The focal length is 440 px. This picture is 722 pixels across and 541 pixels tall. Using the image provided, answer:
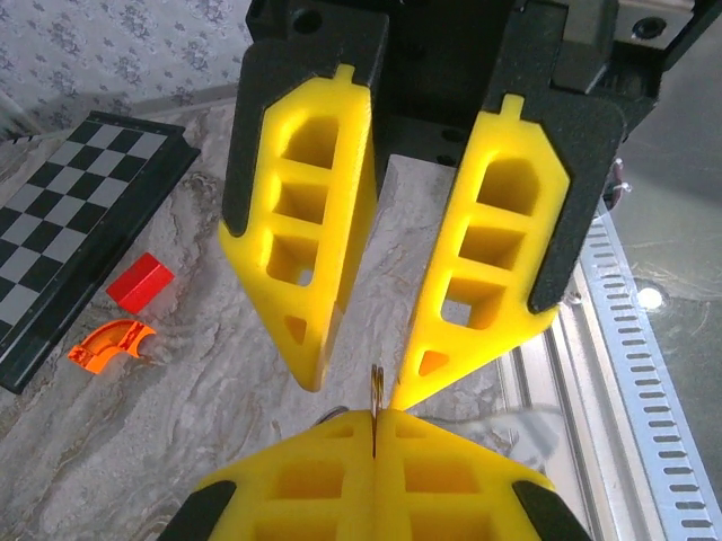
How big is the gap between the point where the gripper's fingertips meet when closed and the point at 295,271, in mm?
42

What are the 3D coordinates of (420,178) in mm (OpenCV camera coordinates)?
(61, -105, 502)

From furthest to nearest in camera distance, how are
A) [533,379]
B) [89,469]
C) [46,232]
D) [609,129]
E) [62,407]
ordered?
[46,232]
[62,407]
[89,469]
[533,379]
[609,129]

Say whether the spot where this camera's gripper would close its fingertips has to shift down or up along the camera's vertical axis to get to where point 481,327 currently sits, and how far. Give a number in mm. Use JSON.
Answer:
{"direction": "up", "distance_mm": 24}

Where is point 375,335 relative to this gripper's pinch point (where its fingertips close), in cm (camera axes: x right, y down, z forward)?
(0.7, 2.5, 32.3)

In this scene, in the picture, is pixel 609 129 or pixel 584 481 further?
pixel 584 481

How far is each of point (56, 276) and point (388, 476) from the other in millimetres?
535

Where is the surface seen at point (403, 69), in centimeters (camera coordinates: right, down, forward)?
(0.9, -4.9, 10.6)

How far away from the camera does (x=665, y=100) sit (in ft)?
1.61

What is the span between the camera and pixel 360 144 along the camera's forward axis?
88 mm

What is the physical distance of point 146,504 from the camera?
0.38 meters

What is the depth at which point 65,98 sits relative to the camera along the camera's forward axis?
72.9 cm

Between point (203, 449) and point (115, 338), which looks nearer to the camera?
point (203, 449)

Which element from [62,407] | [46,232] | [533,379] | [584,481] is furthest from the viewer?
[46,232]

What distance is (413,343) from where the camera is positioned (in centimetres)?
8.8

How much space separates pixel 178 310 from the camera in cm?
47.4

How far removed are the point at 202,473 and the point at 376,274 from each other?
0.787ft

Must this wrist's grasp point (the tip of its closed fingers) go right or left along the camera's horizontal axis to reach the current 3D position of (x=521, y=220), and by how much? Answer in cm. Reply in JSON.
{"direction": "right", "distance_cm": 2.8}

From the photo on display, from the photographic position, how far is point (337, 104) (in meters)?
0.09

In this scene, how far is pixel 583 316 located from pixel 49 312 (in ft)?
1.76

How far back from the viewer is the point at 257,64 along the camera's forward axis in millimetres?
88

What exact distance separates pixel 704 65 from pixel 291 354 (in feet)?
2.07

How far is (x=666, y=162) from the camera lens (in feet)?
1.47

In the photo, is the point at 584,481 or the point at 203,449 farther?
the point at 203,449

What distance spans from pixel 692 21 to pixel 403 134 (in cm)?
7.0

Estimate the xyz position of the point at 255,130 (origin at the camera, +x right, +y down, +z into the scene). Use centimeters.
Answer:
(-2.2, -2.8, 8.9)

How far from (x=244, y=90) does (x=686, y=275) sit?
0.43m
